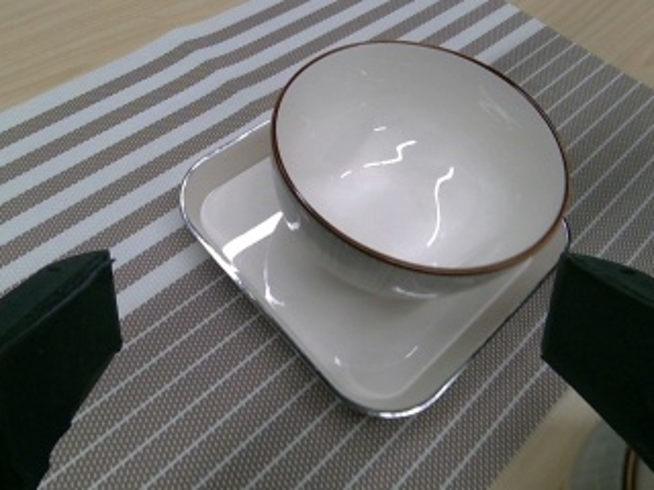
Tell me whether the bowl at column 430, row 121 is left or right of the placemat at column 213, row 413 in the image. right
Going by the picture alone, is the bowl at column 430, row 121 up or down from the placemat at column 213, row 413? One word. up
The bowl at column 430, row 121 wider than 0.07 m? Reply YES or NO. YES
